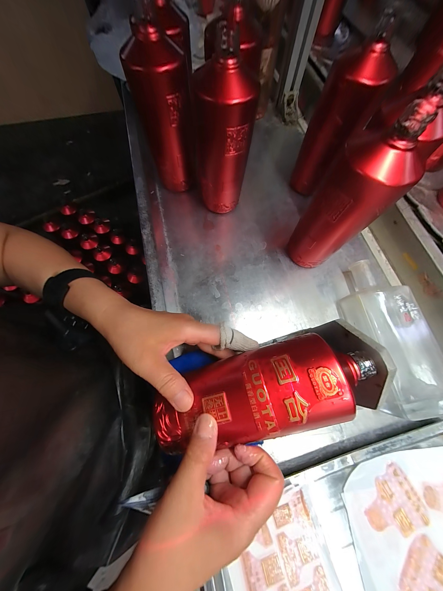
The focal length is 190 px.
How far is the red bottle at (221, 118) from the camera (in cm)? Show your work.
Edges: (225, 21), (225, 213)
Real size ≈ 30.1 cm
Size in the image = 213 - 21 = 192 px
Distance = focal length × real size / size in the image = 190 × 30.1 / 192 = 29.8 cm
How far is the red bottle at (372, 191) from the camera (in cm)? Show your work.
Edges: (288, 242), (435, 117)
Real size ≈ 26.6 cm
Size in the image = √((435 - 288)² + (242 - 117)²) = 193 px
Distance = focal length × real size / size in the image = 190 × 26.6 / 193 = 26.2 cm
